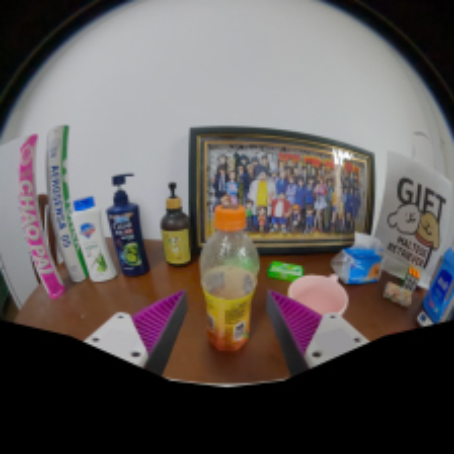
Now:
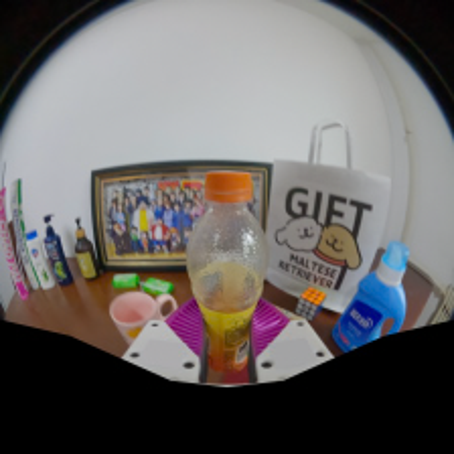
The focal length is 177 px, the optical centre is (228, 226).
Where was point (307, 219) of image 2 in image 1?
[411, 206]
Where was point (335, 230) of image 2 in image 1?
[428, 216]
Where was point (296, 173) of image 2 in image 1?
[405, 166]
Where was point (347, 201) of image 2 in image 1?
[434, 194]
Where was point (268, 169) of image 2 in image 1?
[371, 158]
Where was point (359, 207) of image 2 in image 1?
[440, 200]
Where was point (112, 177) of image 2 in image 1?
[219, 139]
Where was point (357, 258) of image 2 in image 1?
[438, 240]
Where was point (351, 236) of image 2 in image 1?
[436, 222]
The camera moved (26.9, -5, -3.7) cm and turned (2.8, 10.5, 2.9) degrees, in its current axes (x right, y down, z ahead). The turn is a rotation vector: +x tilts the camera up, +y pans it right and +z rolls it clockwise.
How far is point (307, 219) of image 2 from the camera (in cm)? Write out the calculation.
In image 1: (411, 206)
Lens distortion: too large to triangulate
Estimated depth ≈ 39.5 cm
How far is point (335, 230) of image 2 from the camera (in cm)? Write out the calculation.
In image 1: (428, 216)
Lens distortion: too large to triangulate
Estimated depth ≈ 34.6 cm
